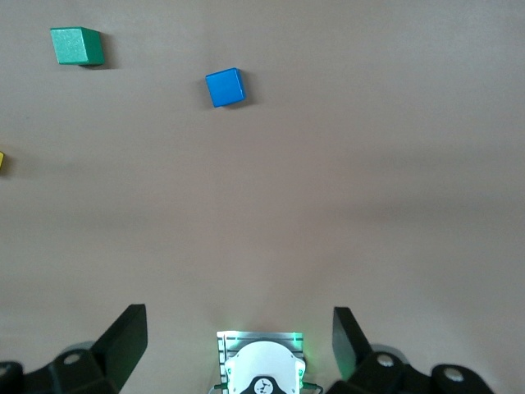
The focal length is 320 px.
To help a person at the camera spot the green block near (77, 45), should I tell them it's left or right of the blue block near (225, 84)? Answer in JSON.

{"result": "left"}

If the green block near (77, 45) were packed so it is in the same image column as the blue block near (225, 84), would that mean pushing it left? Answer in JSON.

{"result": "no"}

